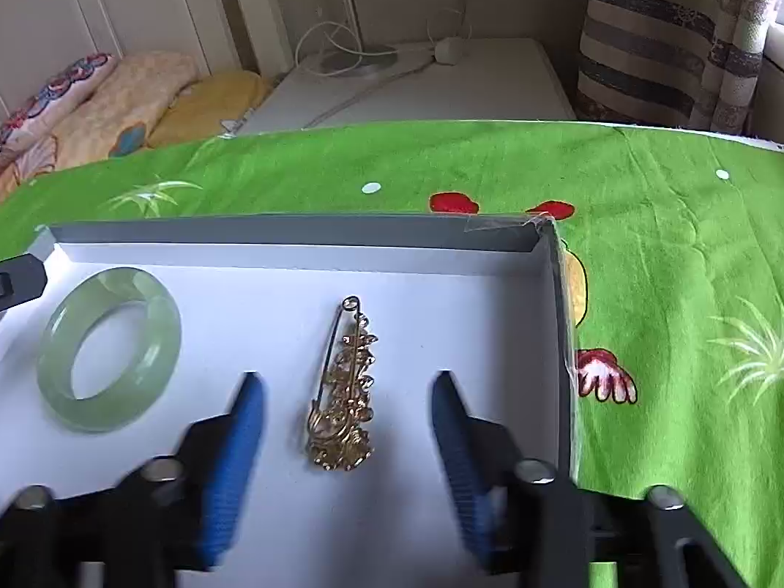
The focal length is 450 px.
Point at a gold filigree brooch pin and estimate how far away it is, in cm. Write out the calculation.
Position in the image: (344, 386)
Opposite edges: (317, 382), (372, 384)
Span in the image = sqrt((372 - 317)**2 + (384 - 382)**2) = 55 px
Real span ~ 2.0 cm
Depth = focal length * real span / span in the image = 450 * 2.0 / 55 = 16.4 cm
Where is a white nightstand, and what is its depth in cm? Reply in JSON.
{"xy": [417, 85], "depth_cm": 67.8}
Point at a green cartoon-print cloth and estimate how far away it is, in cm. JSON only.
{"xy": [710, 261], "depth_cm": 16.3}
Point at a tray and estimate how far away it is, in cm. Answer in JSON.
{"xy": [300, 229], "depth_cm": 19.8}
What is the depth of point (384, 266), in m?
0.20
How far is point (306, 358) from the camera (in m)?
0.17
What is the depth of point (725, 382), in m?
0.12
